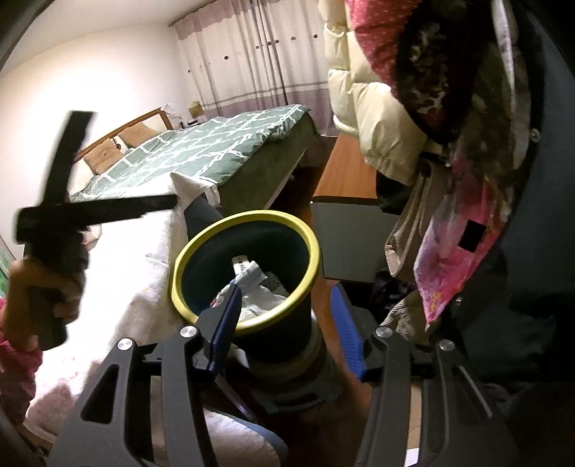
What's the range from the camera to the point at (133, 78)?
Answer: 1.91 m
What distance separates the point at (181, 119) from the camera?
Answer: 2.91 m
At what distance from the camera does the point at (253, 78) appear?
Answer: 2.49 m
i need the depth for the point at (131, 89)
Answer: 1.96 m
